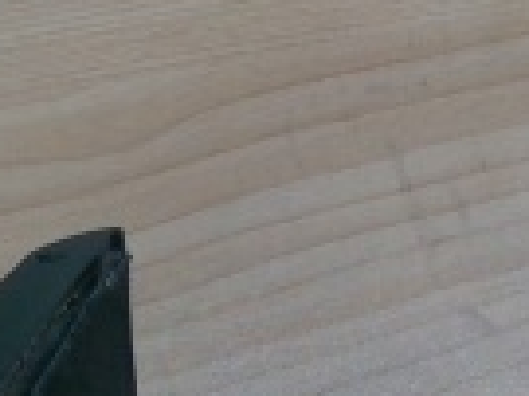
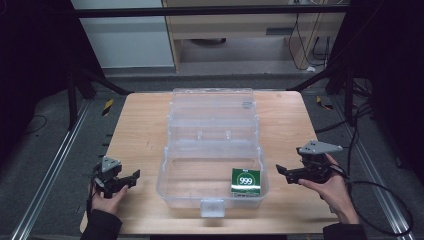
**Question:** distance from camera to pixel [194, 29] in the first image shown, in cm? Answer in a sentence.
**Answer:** That's 18.6 cm.

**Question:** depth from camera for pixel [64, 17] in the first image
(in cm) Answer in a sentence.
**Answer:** That's 19.0 cm.

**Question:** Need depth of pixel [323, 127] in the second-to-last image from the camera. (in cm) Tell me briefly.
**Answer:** 17.0 cm, roughly.

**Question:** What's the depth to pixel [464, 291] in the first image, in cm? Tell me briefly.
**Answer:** Estimated at 14.9 cm.

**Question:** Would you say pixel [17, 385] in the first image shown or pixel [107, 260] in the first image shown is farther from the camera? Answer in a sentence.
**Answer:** Pixel [107, 260] in the first image shown is the farther one.

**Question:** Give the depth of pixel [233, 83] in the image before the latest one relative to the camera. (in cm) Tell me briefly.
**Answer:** 17.7 cm from the camera.

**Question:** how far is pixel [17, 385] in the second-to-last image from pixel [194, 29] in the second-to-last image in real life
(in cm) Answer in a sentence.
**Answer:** The distance is about 12.8 cm.

